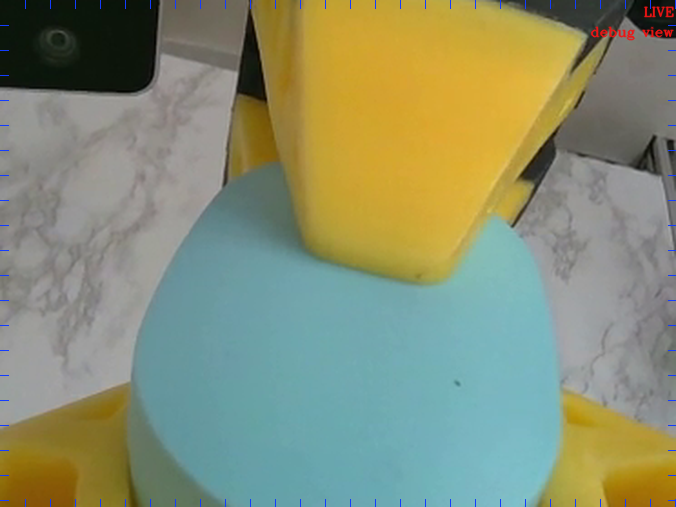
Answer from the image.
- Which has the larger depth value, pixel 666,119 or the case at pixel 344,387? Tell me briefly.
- Pixel 666,119 is the farther one.
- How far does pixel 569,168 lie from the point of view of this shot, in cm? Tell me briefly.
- Somewhere near 69.9 centimetres.
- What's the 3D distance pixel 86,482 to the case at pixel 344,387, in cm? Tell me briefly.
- 2.7 centimetres or so.
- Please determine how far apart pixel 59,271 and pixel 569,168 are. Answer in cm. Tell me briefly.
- Just about 47.8 centimetres.
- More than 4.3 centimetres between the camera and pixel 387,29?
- yes
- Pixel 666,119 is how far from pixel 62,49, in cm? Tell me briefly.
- approx 73.5 centimetres
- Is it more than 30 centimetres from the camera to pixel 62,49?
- no
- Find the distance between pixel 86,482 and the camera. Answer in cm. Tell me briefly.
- 6.9 centimetres from the camera.
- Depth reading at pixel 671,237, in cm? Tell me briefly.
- Approximately 64.7 centimetres.
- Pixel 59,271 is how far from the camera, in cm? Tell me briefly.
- 52.4 centimetres from the camera.
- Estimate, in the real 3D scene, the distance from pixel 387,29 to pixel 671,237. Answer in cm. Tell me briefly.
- About 64.5 centimetres.
